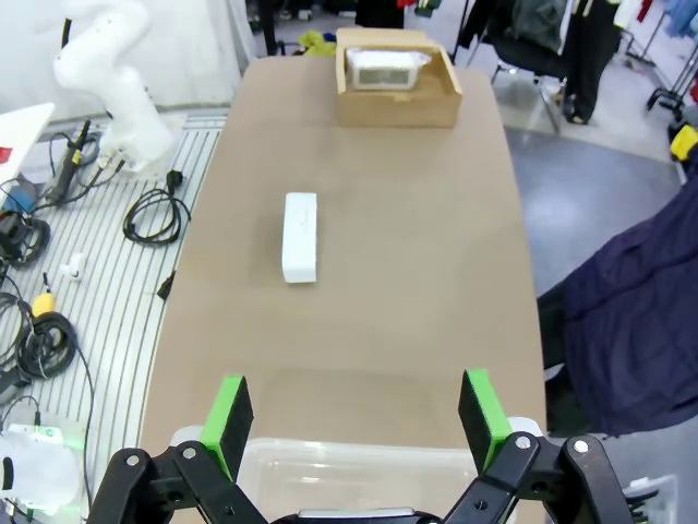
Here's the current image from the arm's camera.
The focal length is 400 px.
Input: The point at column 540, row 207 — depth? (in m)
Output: 1.805 m.
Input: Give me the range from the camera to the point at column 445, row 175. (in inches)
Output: 28.3 in.
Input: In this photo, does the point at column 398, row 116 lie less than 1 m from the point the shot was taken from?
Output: Yes.
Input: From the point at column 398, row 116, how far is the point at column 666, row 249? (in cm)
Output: 54.8 cm.
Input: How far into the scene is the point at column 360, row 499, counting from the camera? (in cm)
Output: 47.0 cm.
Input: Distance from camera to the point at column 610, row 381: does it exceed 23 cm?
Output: Yes.
